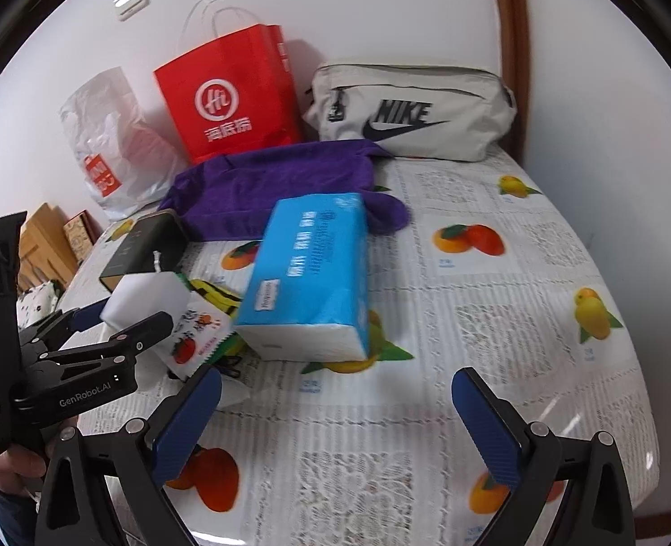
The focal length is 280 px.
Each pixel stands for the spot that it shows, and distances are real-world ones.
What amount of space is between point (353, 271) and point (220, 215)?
21.4 centimetres

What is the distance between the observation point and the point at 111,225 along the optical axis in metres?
0.501

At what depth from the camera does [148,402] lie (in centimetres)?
20.1

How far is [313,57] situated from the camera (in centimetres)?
44.7

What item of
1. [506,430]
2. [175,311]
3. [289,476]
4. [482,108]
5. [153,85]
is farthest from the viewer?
[153,85]

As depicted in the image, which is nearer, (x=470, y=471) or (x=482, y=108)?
(x=470, y=471)

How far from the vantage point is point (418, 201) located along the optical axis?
13.24 inches

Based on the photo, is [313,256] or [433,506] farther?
[313,256]

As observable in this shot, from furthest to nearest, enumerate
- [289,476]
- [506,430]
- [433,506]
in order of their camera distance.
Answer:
[289,476]
[433,506]
[506,430]

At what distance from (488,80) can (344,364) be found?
1.614 ft

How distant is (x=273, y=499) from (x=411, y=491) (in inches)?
3.70

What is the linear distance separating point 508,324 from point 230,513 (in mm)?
271

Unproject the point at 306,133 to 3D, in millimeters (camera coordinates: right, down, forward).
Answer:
(-61, -297, 533)

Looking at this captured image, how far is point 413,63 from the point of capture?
34.8 cm

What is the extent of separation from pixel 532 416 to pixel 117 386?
268 mm

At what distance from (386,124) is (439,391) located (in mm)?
392

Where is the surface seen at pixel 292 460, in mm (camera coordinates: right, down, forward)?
(-30, 131, 160)

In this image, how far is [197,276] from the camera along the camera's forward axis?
12.27 inches

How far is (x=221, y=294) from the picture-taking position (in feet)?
0.862

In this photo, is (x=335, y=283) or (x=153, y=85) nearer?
(x=335, y=283)

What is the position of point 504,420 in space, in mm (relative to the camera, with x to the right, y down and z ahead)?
(53, 45, 66)

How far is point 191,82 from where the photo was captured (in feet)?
1.190

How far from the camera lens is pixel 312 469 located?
154mm
